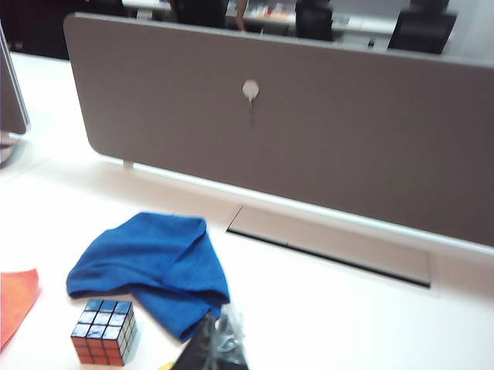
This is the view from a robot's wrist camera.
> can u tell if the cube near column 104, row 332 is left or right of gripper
left
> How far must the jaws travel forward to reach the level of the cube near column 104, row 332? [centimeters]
20.6
